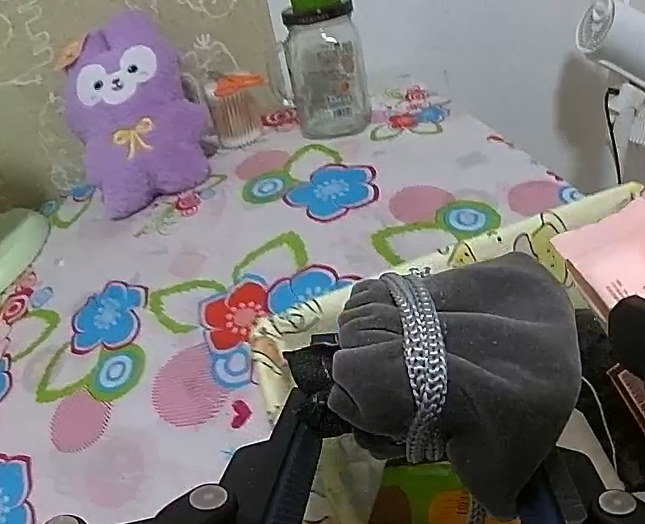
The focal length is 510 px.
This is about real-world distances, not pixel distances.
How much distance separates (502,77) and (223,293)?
57.2cm

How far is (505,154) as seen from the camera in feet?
1.448

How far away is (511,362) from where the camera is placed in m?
0.091

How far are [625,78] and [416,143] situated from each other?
373 mm

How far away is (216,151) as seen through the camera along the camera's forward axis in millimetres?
569

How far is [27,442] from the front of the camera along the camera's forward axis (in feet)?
0.981

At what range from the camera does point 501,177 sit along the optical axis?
1.357 feet

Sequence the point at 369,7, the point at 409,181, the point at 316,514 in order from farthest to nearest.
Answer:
1. the point at 369,7
2. the point at 409,181
3. the point at 316,514

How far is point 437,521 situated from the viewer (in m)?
0.175

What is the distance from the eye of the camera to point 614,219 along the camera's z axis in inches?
5.37

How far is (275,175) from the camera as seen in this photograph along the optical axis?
0.495 m

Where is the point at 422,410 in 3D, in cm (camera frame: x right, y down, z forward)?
(1.7, 2.7, 8.7)

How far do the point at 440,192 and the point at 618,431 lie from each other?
0.269 m

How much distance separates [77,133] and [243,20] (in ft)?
0.777

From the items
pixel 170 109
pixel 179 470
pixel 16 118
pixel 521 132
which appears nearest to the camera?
pixel 179 470

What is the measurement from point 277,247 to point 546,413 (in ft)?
1.078

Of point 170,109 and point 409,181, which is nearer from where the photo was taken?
point 409,181

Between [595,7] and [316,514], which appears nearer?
[316,514]

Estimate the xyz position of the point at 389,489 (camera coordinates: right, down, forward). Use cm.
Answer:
(2.4, 9.0, 18.7)

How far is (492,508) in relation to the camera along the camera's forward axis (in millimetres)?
81

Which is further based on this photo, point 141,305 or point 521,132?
point 521,132

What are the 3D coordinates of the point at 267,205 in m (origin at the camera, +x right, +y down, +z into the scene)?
(-0.049, -0.051, 0.453)

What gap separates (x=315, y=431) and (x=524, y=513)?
0.151 feet
